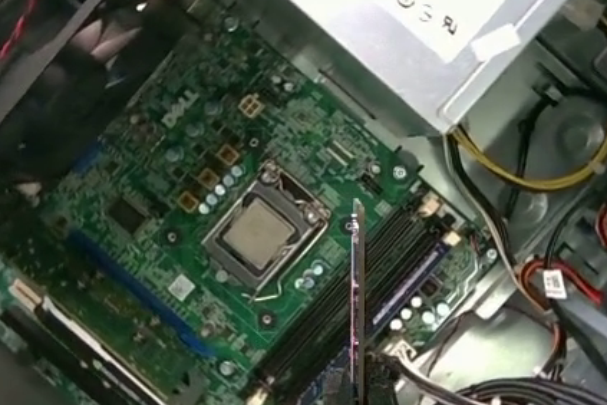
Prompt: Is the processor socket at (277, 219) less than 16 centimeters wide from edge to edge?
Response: yes

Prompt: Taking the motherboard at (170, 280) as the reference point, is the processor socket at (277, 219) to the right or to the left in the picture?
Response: right

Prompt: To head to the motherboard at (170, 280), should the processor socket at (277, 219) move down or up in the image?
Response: down

